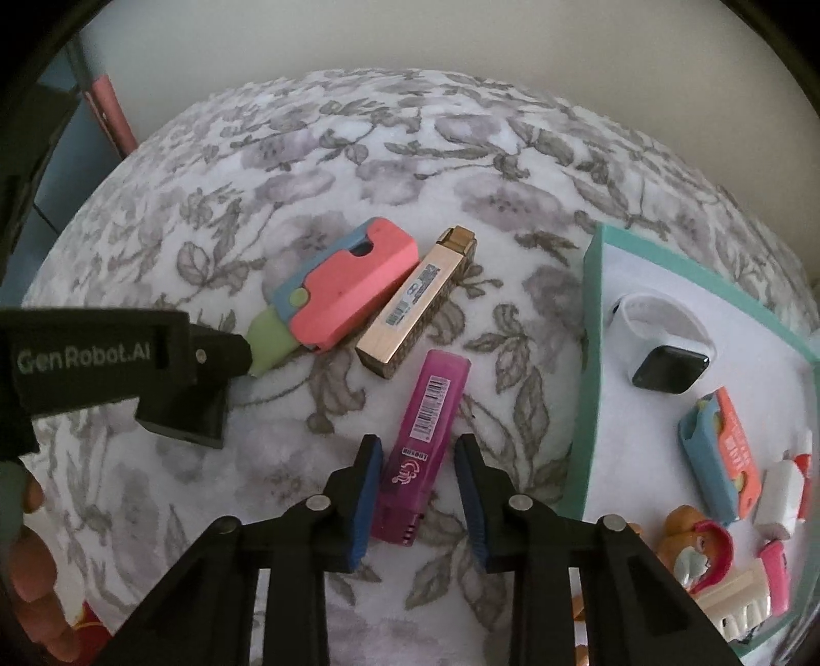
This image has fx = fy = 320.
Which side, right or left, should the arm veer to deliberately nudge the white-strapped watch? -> right
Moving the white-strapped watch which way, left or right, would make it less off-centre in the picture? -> left
